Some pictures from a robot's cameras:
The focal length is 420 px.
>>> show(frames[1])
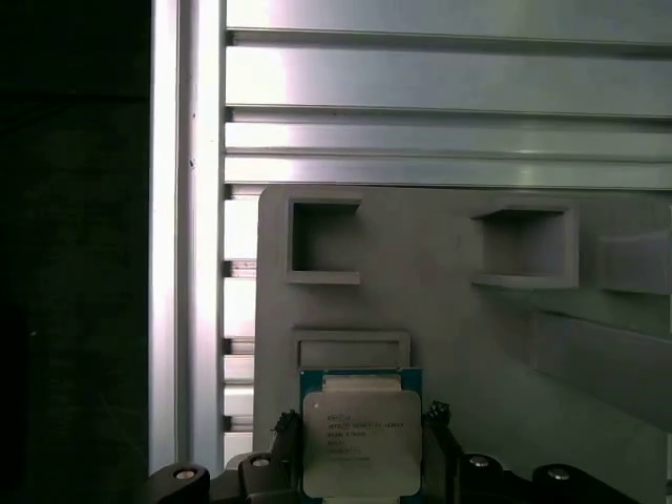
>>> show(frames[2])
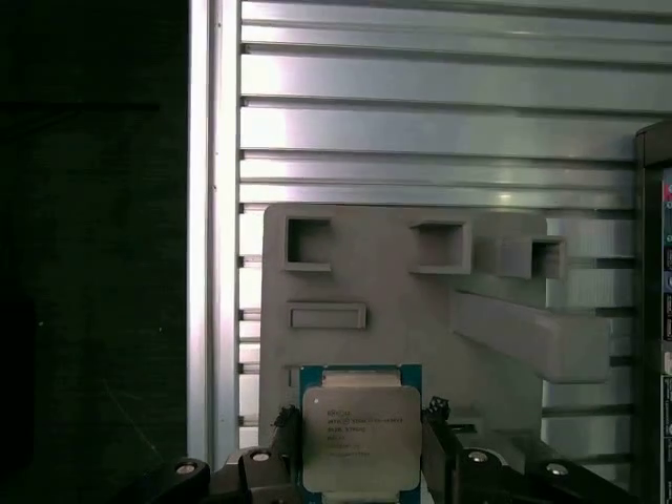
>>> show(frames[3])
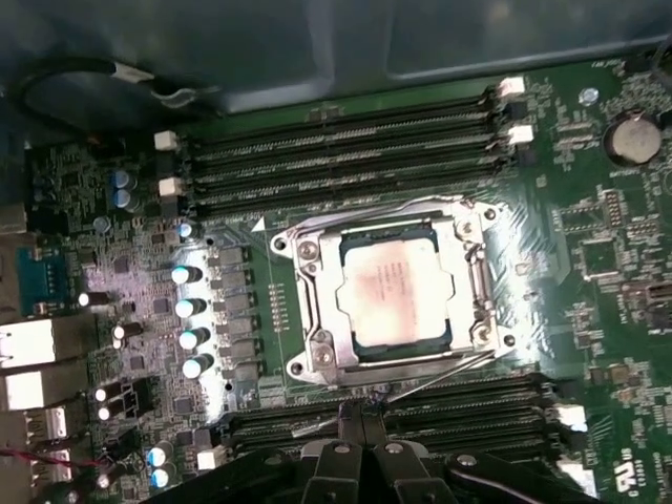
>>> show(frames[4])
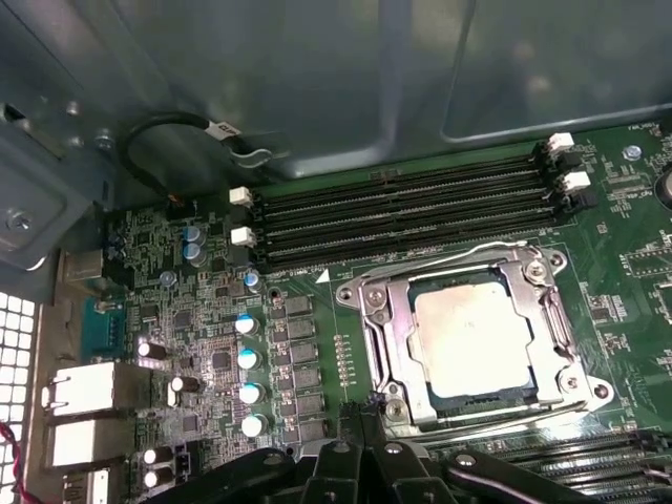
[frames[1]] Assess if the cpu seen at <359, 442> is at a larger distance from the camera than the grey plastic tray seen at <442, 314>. No.
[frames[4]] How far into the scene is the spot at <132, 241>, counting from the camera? 20.6cm.
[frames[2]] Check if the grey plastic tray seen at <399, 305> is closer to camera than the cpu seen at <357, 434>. No.
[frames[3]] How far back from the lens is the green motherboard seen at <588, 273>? 18.3cm.
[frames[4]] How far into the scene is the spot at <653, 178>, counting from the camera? 19.4cm.
